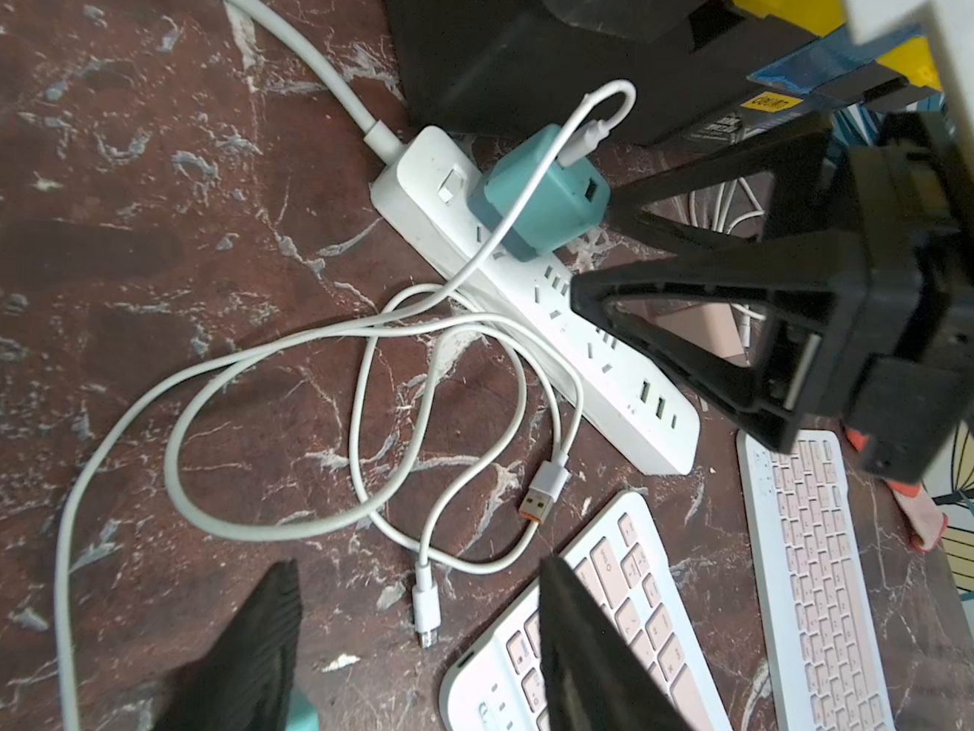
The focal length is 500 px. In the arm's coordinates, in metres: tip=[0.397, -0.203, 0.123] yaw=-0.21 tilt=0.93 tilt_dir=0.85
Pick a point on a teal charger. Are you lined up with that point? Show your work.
Teal charger: pixel (563, 211)
Where the gripper would land, going straight down: (266, 528)
Error right in the image ~ 0.093 m
Error up in the image ~ 0.112 m
Image right, in the arm's axes = (cos(yaw), sin(yaw)) = (cos(-0.21), sin(-0.21)) = (0.978, -0.208)
Image up, in the arm's axes = (-sin(yaw), cos(yaw)) = (0.208, 0.978)
Move = error right * image right + error up * image up = 0.093 * (0.978, -0.208) + 0.112 * (0.208, 0.978) = (0.114, 0.090) m
New position = tip + move = (0.397, -0.203) + (0.114, 0.090) = (0.511, -0.113) m
Length of the move = sqrt(0.114**2 + 0.090**2) = 0.145 m
Lined up (within 0.02 m)? 0.145 >= 0.02, so no
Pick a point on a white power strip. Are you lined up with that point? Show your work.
White power strip: pixel (642, 414)
Where the gripper would land, going straight down: (266, 528)
Error right in the image ~ 0.187 m
Error up in the image ~ 0.043 m
Image right, in the arm's axes = (cos(yaw), sin(yaw)) = (cos(-0.21), sin(-0.21)) = (0.978, -0.208)
Image up, in the arm's axes = (-sin(yaw), cos(yaw)) = (0.208, 0.978)
Move = error right * image right + error up * image up = 0.187 * (0.978, -0.208) + 0.043 * (0.208, 0.978) = (0.192, 0.003) m
New position = tip + move = (0.397, -0.203) + (0.192, 0.003) = (0.589, -0.200) m
Length of the move = sqrt(0.192**2 + 0.003**2) = 0.192 m
Lined up (within 0.02 m)? 0.192 >= 0.02, so no
